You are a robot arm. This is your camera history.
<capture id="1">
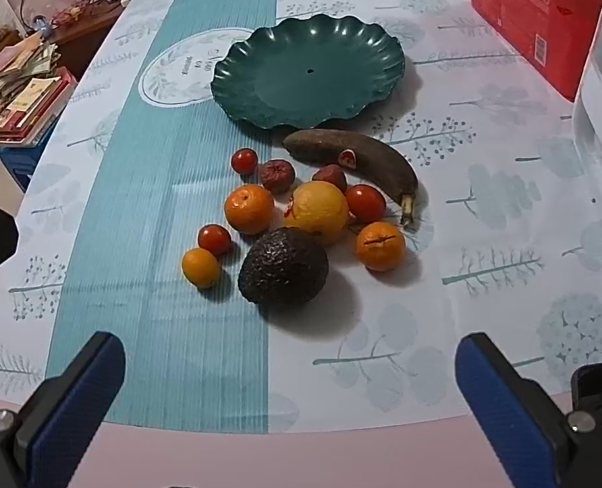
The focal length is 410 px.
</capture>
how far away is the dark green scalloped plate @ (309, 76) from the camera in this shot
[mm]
472
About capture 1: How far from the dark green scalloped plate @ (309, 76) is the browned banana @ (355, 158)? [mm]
172
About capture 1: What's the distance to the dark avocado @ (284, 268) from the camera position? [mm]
289
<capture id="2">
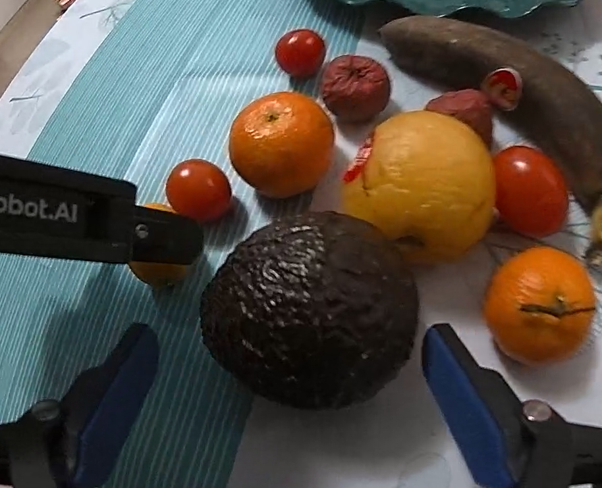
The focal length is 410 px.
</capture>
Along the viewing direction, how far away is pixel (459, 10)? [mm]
172
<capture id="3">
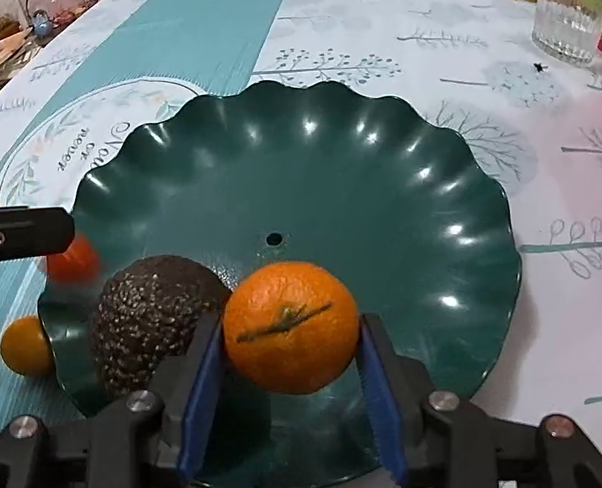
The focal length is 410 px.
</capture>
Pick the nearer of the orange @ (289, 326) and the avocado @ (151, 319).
orange
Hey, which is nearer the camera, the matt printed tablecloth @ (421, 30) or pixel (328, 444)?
pixel (328, 444)
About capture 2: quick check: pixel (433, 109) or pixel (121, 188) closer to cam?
pixel (121, 188)
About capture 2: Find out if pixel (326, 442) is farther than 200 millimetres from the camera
No
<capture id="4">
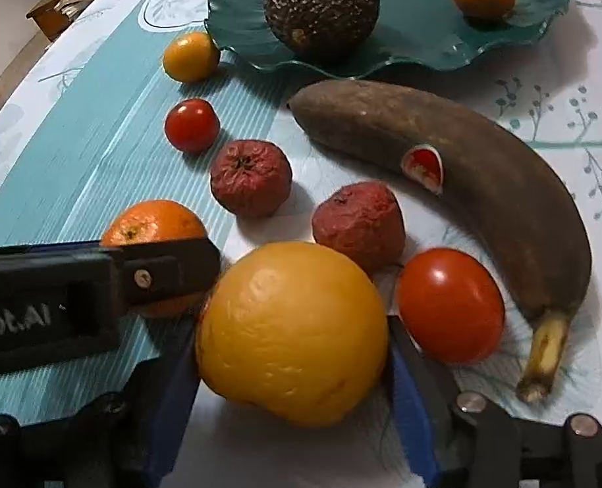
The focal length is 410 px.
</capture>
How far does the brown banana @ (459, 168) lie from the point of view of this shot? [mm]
122
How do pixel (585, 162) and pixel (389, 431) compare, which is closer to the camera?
pixel (389, 431)
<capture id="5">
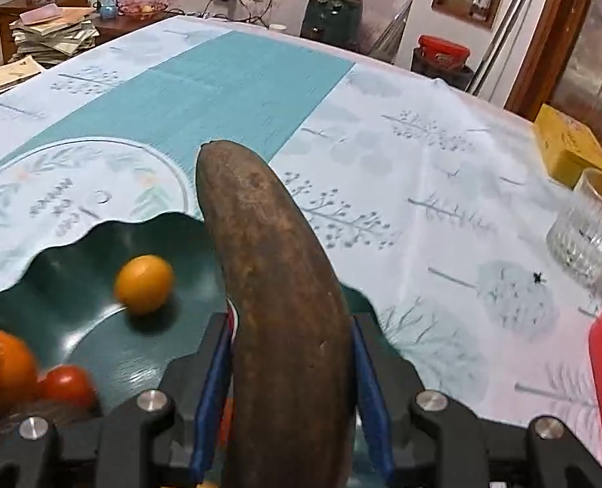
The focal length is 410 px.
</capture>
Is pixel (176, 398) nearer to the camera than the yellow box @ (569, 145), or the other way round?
pixel (176, 398)
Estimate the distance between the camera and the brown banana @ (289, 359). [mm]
94
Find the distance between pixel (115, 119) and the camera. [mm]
377
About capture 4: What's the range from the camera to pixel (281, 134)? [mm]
191
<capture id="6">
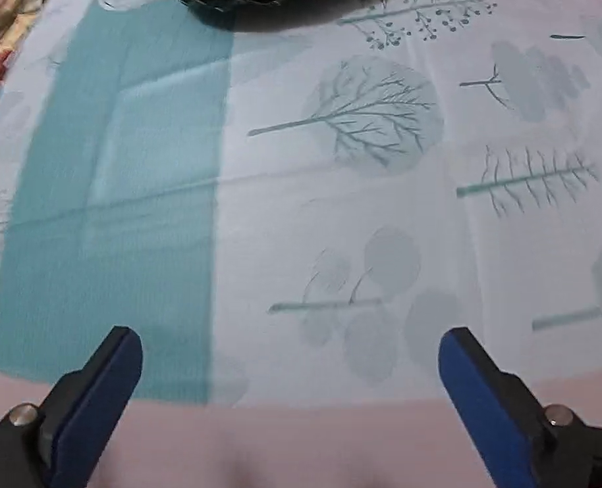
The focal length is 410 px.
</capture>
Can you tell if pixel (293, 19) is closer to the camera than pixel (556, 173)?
No
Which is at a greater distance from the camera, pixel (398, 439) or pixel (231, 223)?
pixel (231, 223)
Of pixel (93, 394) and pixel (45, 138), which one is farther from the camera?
pixel (45, 138)
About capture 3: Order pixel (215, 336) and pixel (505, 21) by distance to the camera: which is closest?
pixel (215, 336)
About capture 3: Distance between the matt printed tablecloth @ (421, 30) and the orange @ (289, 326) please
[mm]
372
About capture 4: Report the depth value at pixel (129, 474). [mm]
64
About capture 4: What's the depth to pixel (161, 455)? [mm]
73
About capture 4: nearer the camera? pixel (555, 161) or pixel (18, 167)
pixel (555, 161)
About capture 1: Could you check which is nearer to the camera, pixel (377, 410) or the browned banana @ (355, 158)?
pixel (377, 410)
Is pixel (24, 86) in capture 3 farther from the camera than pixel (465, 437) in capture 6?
Yes
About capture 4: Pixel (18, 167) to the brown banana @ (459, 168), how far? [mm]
311
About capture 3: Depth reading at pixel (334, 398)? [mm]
155
